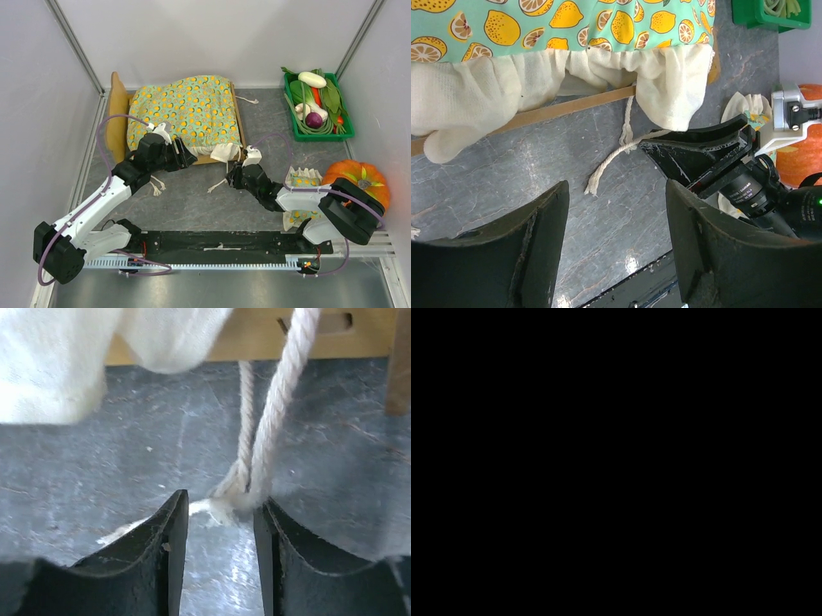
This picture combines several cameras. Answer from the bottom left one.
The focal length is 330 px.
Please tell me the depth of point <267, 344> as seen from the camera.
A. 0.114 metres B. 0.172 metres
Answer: A.
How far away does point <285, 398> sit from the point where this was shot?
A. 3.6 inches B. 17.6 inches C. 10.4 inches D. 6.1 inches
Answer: A.
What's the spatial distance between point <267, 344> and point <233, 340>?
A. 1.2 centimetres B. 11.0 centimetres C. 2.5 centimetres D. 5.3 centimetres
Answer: A.
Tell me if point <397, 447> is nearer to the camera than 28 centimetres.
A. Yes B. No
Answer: A.
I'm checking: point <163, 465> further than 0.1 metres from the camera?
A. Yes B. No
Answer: A.
